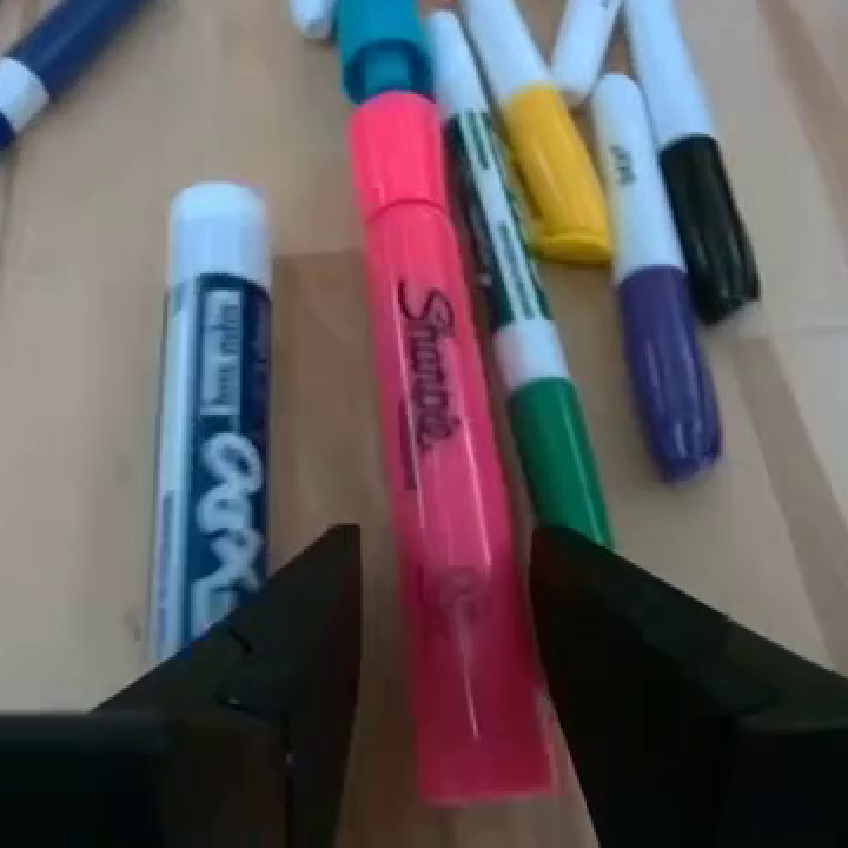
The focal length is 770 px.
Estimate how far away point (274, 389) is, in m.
0.13
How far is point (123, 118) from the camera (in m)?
0.16
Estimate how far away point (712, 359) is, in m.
0.14
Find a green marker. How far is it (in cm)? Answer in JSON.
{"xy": [554, 448], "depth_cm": 12.0}
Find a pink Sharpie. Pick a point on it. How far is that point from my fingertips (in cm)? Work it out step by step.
Where the fingertips would meet: pixel (455, 564), depth: about 11.0 cm
Pink Sharpie: pixel (477, 681), depth: about 9.9 cm
Forward = object depth - fingertip depth = 9.9 - 11.0 = -1.1 cm
Right of the fingertips: about 0.2 cm
Down from the fingertips: about 1.4 cm
Total distance = sqrt(forward^2 + right^2 + down^2) = sqrt((-1.1)^2 + 0.2^2 + 1.4^2) = 1.8 cm
